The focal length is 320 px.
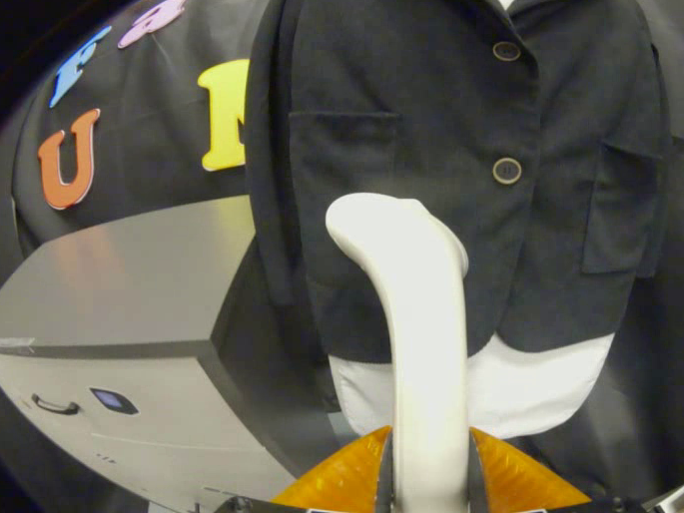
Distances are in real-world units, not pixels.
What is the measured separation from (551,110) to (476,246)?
15.6 centimetres

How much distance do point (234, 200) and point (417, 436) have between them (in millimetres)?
404

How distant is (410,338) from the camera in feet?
0.385

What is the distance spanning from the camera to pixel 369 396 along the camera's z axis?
1.055 feet

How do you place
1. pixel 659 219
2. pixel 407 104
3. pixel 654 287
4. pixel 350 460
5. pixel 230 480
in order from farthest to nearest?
pixel 654 287 → pixel 230 480 → pixel 659 219 → pixel 407 104 → pixel 350 460

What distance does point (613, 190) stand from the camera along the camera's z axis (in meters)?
0.213

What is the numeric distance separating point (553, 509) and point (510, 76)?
11.72 inches

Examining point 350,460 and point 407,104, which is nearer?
point 350,460

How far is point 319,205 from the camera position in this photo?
0.799 feet

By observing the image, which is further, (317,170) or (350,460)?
(317,170)

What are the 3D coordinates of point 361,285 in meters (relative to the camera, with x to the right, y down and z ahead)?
(0.017, 0.028, 0.268)

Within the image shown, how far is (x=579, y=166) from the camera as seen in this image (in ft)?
0.698

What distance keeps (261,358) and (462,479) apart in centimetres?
22.9

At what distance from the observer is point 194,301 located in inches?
8.66

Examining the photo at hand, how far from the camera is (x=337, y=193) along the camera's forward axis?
23.8 centimetres

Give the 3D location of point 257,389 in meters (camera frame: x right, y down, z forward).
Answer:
(-0.079, 0.122, 0.246)

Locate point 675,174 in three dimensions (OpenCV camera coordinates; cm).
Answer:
(59.5, -23.0, 34.0)

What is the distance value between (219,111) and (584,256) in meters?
0.746

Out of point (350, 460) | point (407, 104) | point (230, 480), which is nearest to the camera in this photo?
point (350, 460)

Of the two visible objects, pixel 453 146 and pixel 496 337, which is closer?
pixel 453 146

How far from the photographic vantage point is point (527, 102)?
0.200m

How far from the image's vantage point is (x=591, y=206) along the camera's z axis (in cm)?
22.1

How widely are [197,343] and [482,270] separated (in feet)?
0.744
